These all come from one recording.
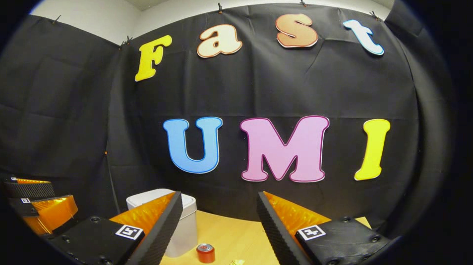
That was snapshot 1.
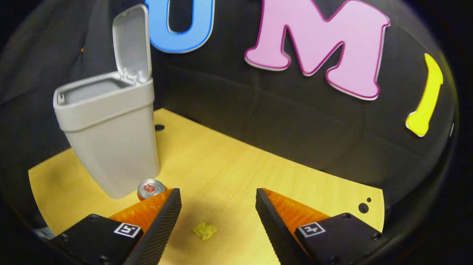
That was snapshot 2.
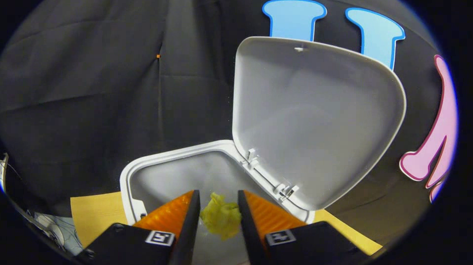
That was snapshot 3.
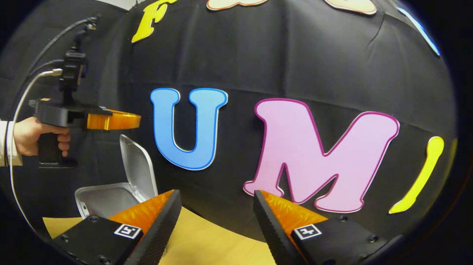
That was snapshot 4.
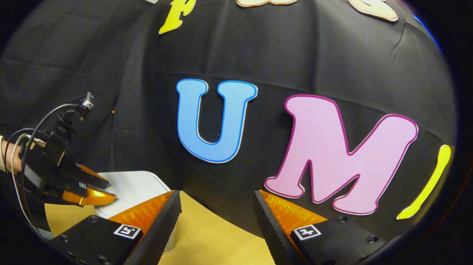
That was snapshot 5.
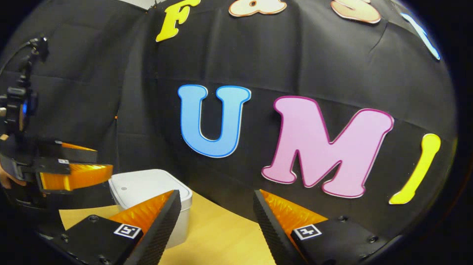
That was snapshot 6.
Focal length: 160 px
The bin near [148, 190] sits 37.3 centimetres from the camera.
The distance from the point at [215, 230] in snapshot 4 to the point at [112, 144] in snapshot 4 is 76.2 centimetres.
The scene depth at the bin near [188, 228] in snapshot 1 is 47.5 centimetres.
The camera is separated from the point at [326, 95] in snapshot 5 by 32.9 centimetres.
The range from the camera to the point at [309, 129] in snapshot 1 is 60.5 centimetres.
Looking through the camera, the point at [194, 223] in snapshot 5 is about 63.0 centimetres away.
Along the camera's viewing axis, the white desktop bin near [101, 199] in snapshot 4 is 31.4 centimetres out.
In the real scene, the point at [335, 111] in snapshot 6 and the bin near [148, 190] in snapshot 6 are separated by 58.6 centimetres, point to point.
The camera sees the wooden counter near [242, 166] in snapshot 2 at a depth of 57.6 centimetres.
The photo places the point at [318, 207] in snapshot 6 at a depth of 46.4 centimetres.
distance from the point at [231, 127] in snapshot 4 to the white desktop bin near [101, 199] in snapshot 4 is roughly 49.6 centimetres
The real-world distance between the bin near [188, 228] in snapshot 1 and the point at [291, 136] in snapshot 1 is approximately 57.9 centimetres.
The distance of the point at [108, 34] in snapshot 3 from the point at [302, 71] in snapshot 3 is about 73.3 centimetres.
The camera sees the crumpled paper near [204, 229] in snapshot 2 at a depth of 33.4 centimetres.
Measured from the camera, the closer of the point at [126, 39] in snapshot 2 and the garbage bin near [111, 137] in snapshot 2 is the garbage bin near [111, 137] in snapshot 2.
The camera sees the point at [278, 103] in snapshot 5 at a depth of 40.3 centimetres.
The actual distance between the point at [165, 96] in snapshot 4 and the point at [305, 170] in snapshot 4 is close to 53.1 centimetres.
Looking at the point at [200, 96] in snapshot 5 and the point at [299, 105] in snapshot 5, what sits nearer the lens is the point at [299, 105] in snapshot 5.
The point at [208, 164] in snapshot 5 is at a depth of 58.9 centimetres.
